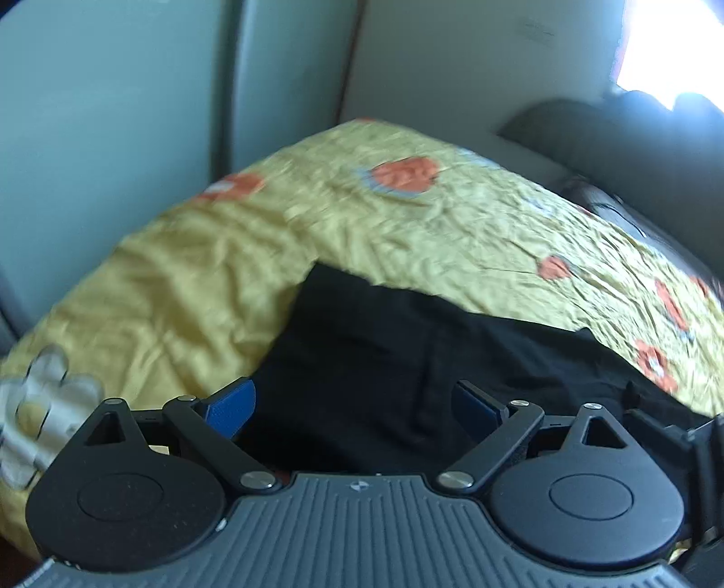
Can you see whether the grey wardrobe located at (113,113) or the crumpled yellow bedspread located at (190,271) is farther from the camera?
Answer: That's the grey wardrobe.
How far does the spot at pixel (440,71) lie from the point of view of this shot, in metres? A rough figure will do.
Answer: Estimated at 1.17 m.
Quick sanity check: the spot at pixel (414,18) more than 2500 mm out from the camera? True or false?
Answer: False
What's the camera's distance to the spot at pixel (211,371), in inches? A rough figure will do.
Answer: Roughly 8 in from the viewpoint.
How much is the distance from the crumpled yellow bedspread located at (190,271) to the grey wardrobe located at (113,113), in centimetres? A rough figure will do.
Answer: Just about 55 cm.
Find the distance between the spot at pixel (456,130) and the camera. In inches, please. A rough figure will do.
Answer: Around 52 in.
